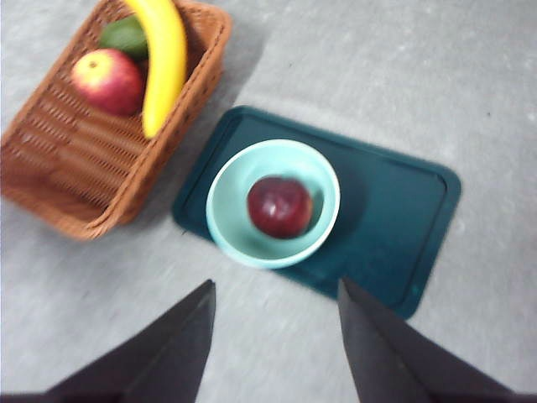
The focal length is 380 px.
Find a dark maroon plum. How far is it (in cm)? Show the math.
Pixel: (281, 207)
Endpoints: (247, 208), (311, 208)
Size in pixels = 311 - 247 = 64 px
Real size ≈ 5.8 cm
Distance = focal length * real size / size in pixels = 380 * 5.8 / 64 = 34.4 cm
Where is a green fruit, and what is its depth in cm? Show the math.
Pixel: (124, 35)
Endpoints: (121, 52), (135, 16)
Size in pixels = sqrt((135 - 121)^2 + (52 - 16)^2) = 39 px
Real size ≈ 4.5 cm
Distance = focal length * real size / size in pixels = 380 * 4.5 / 39 = 43.8 cm
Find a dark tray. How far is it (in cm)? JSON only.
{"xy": [394, 236], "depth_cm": 35.8}
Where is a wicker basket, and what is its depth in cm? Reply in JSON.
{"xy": [76, 168], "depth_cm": 45.9}
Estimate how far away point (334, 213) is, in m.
0.320
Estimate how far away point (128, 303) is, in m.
0.392
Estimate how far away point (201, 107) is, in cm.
46.2
